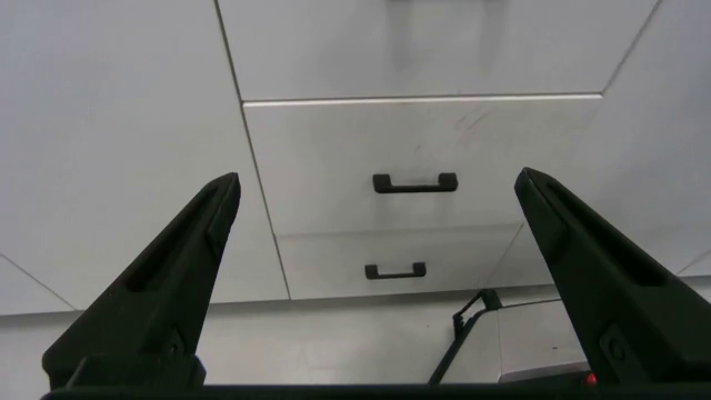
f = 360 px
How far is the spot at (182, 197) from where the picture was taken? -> 0.424 meters
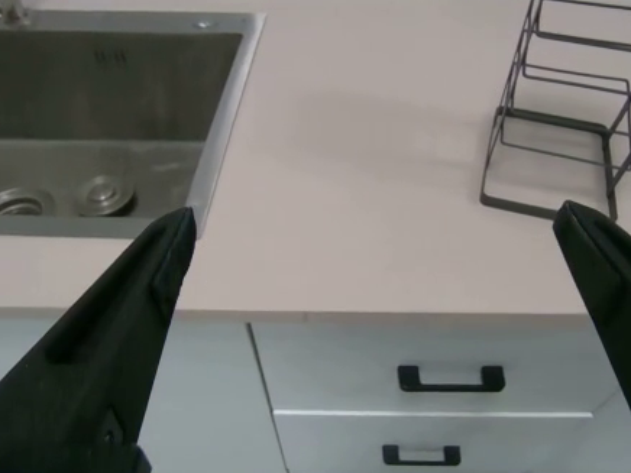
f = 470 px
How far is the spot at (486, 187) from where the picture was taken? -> 0.417 meters
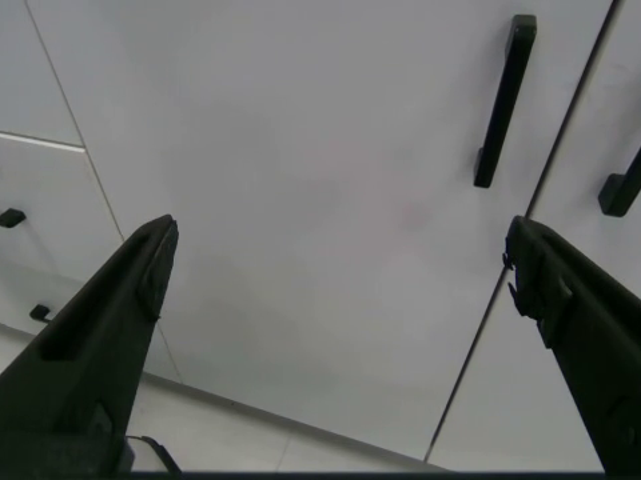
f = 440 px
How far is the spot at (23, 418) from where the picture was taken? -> 0.062 meters
